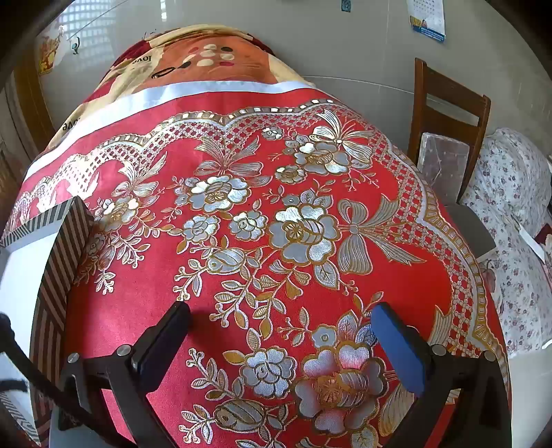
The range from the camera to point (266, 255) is 13.6 cm.
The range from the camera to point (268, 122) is 21.8 cm.
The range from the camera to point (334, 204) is 16.0 cm.
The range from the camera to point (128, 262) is 13.3 cm.
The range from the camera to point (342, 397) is 8.5 cm.
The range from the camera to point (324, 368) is 9.5 cm.
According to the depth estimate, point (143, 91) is 21.0 cm from the camera.
